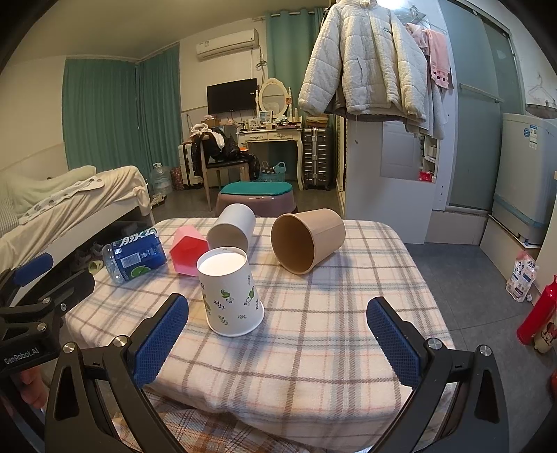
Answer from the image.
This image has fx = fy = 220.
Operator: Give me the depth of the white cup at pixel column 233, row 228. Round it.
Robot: Around 32 cm.
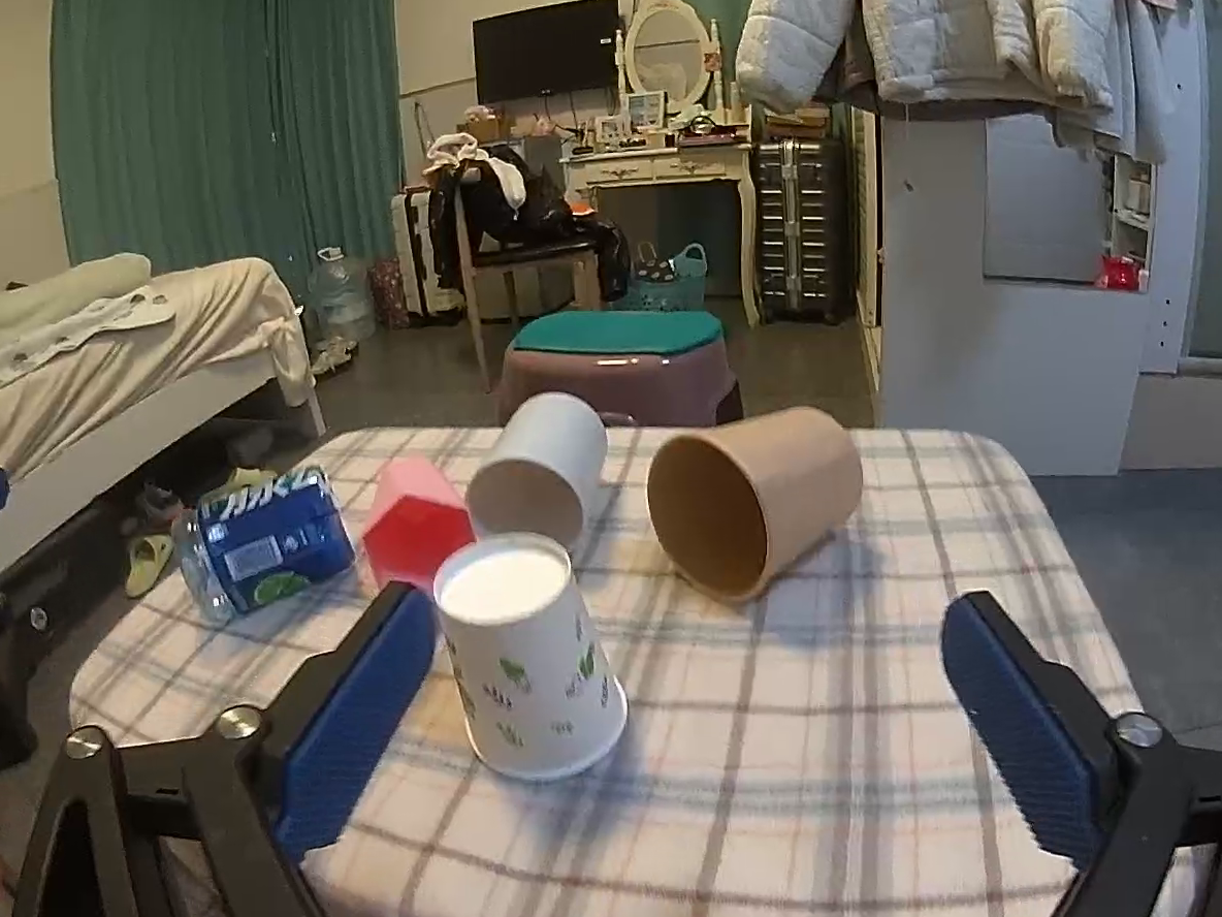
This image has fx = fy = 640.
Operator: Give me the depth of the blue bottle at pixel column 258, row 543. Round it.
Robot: Around 30 cm.
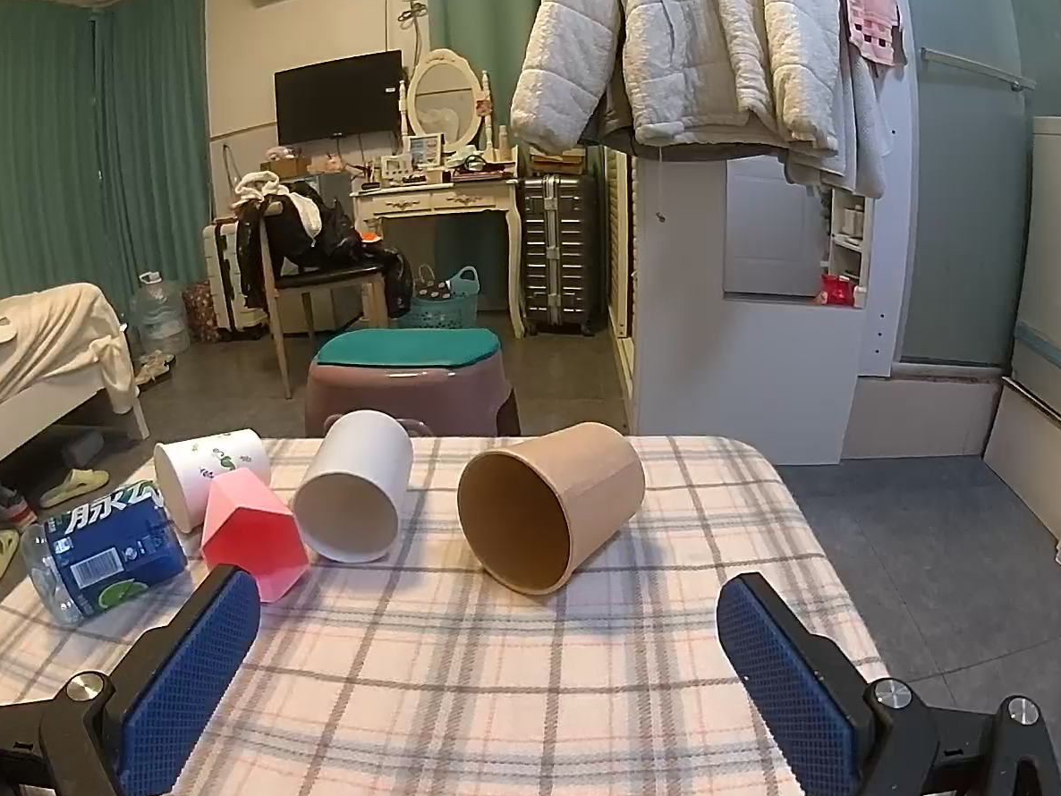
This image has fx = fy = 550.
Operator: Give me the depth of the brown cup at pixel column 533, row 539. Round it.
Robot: Around 35 cm.
